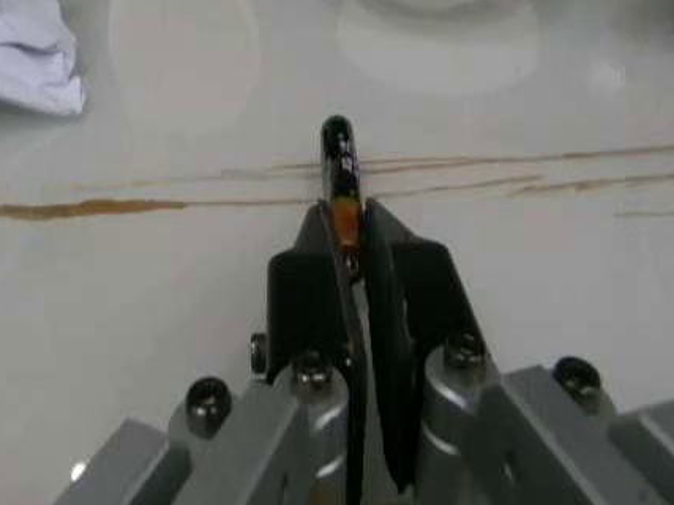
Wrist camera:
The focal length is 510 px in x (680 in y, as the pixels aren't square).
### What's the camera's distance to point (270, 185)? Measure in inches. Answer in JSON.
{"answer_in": 5.8}

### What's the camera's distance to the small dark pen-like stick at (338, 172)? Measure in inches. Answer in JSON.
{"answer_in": 5.4}

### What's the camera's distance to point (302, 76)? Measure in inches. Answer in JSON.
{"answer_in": 7.2}

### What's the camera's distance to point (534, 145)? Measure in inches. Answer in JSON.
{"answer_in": 6.2}

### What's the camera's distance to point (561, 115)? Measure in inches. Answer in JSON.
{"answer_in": 6.5}

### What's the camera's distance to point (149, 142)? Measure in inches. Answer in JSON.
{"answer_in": 6.4}

